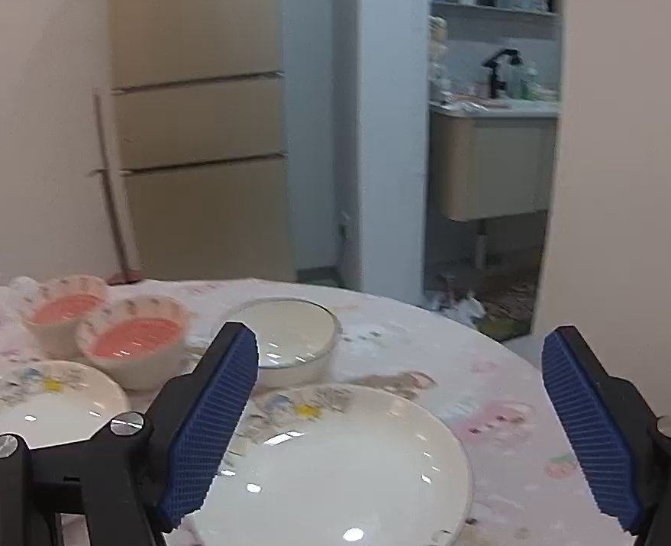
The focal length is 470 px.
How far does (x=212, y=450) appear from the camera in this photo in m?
0.086

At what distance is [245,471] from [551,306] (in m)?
0.468

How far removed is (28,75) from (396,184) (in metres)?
1.548

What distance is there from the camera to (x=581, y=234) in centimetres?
52.0

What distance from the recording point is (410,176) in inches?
62.05

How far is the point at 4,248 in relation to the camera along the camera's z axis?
5.766 ft

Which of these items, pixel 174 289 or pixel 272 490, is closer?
pixel 272 490

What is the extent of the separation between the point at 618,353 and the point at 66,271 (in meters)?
2.061

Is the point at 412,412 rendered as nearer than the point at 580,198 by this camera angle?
Yes

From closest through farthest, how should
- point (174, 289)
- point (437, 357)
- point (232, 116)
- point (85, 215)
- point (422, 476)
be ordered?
point (422, 476) → point (437, 357) → point (174, 289) → point (232, 116) → point (85, 215)

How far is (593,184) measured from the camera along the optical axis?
0.483 meters

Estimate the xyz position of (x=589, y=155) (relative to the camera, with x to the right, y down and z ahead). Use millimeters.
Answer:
(297, -132, 479)

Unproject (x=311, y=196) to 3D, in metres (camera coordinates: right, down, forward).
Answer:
(-0.104, -0.328, 2.013)

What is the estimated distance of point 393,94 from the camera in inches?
56.47

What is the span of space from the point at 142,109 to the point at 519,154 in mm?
1320

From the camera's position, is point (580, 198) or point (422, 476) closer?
point (422, 476)

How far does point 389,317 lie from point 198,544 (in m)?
0.348

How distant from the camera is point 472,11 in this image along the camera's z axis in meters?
1.731

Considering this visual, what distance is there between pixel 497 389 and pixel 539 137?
1.462 metres

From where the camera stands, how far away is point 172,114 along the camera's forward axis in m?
1.257

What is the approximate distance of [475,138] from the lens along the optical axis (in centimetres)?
154.4

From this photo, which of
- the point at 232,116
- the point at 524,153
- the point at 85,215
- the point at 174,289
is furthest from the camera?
the point at 85,215

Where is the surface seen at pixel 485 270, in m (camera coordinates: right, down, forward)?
(0.713, -0.002, 2.173)
